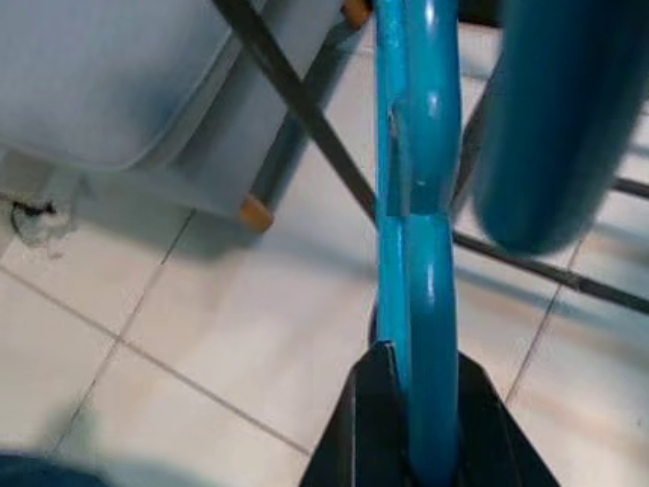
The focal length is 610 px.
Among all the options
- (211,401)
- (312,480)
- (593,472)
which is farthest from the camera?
(211,401)

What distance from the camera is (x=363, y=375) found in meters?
0.085

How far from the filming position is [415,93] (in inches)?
2.96

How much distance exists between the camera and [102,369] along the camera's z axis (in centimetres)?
94.8

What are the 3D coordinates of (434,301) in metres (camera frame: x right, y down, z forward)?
(0.013, 0.007, 0.071)

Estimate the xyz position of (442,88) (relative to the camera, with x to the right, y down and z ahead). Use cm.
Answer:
(1.4, -1.9, 7.5)

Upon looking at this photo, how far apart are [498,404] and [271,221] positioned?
2.819ft

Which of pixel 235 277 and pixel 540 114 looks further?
pixel 235 277

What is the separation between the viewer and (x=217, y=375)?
870mm

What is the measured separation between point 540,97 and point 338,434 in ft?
0.183

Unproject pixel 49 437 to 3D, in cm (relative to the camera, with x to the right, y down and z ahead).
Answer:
(-41.8, 29.6, 94.0)

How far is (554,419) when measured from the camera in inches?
25.63

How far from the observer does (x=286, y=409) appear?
0.812 meters

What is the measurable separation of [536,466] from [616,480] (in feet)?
2.108

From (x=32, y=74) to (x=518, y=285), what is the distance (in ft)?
1.923

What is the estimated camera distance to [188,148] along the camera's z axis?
0.738 meters

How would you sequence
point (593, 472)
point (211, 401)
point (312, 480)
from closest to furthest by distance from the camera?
point (312, 480)
point (593, 472)
point (211, 401)

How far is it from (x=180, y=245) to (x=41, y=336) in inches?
11.14

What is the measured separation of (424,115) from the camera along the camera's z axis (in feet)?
0.245

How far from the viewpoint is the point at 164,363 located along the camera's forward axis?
905 mm

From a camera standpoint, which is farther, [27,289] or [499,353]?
[27,289]

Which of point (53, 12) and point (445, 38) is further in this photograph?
point (53, 12)
